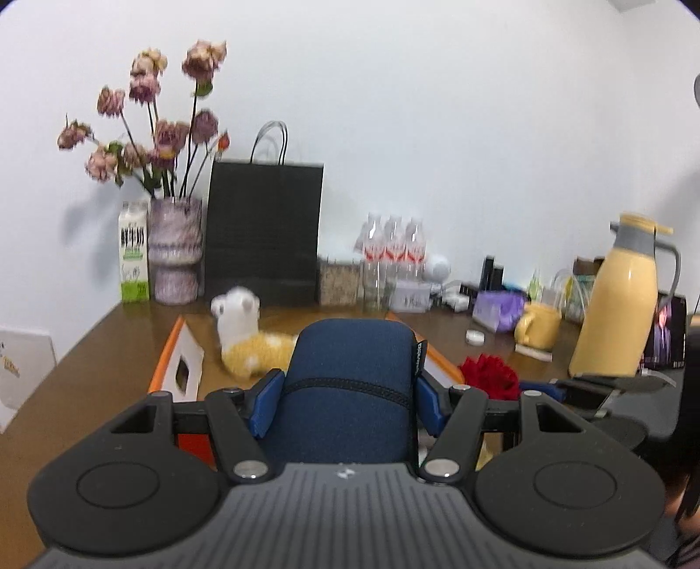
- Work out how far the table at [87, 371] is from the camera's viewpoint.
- Approx. 36.5 cm.
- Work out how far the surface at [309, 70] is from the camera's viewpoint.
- Approx. 70.7 cm.
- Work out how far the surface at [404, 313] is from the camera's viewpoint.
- Approx. 79.2 cm.
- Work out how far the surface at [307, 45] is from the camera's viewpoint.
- Approx. 68.3 cm.
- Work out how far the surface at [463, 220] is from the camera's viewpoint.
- Approx. 93.2 cm.
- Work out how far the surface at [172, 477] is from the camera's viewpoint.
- Approx. 5.0 cm.
